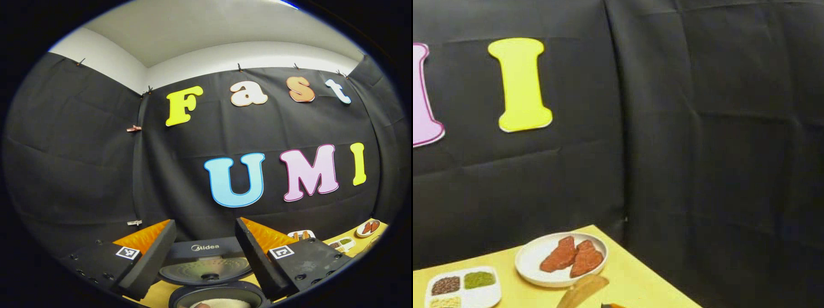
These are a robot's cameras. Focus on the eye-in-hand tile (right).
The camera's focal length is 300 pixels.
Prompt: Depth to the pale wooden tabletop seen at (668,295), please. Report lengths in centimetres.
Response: ~47.5 cm

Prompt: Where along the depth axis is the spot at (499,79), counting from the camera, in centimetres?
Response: ~76.4 cm

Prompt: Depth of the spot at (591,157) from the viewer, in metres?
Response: ~0.988 m

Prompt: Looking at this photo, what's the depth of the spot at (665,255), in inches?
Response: ~40.3 in

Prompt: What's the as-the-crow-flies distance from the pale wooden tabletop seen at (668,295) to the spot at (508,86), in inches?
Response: ~28.5 in

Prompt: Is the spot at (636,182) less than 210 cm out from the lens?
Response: yes

